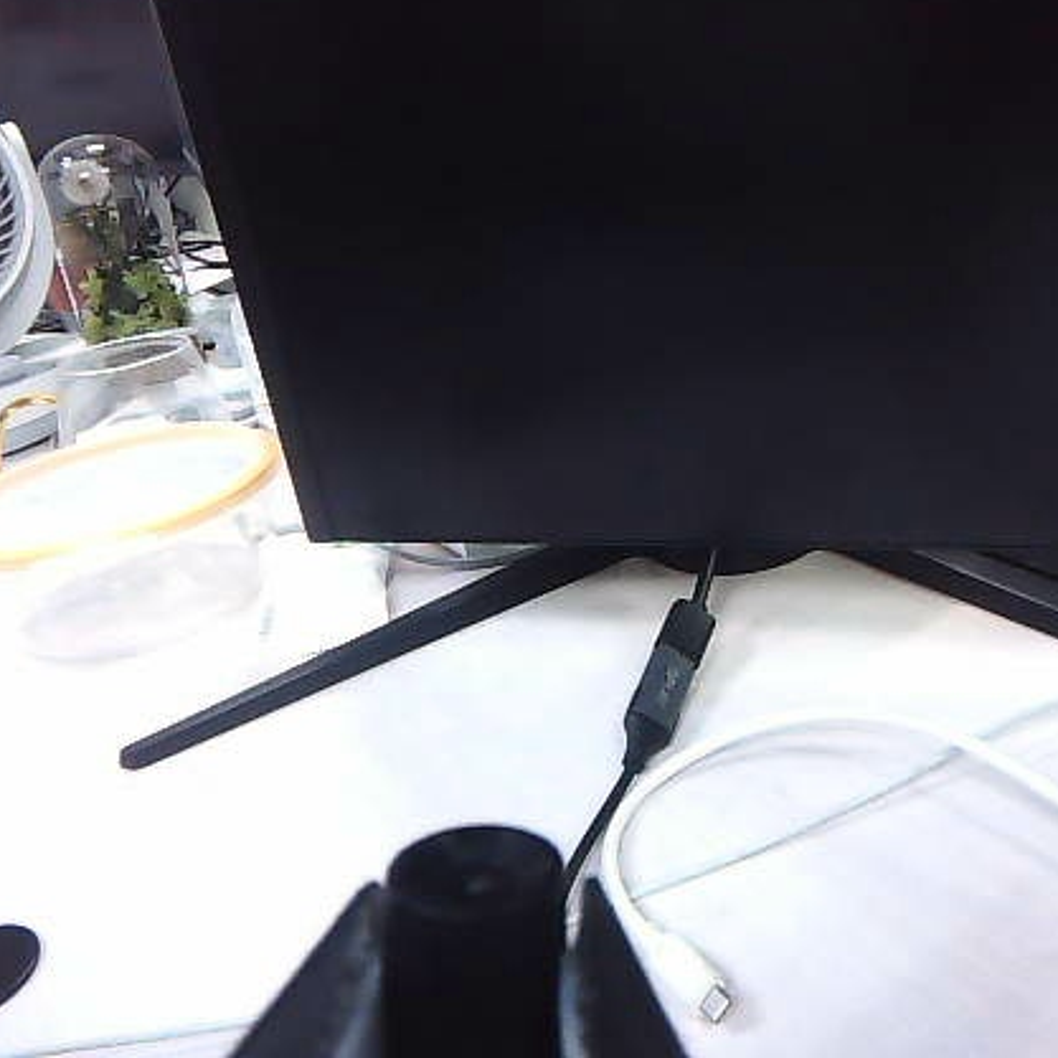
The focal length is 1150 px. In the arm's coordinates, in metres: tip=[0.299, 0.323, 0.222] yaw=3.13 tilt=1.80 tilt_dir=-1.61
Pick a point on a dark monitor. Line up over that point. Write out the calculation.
Dark monitor: pixel (681, 194)
Spot straight below the gripper: (490, 894)
Gap right in the image ≈ 0.034 m
Gap up in the image ≈ 0.347 m
Image right, in the arm's axes = (cos(yaw), sin(yaw)) = (cos(3.13), sin(3.13)) = (-1.000, 0.012)
Image up, in the arm's axes = (-sin(yaw), cos(yaw)) = (-0.012, -1.000)
Move = gap right * image right + gap up * image up = 0.034 * (-1.000, 0.012) + 0.347 * (-0.012, -1.000) = (-0.038, -0.347) m
Target = tip + move = (0.299, 0.323) + (-0.038, -0.347) = (0.261, -0.024) m
Length of the move = sqrt((-0.038)^2 + (-0.347)^2) = 0.349 m
Already lined up (within 0.02 m)? 0.349 >= 0.02, so no
